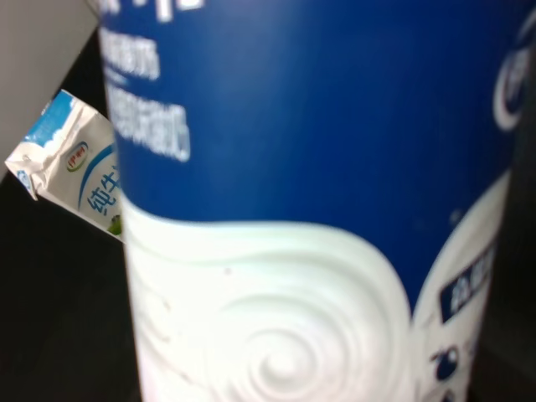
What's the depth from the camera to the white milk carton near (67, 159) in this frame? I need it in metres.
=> 0.340 m
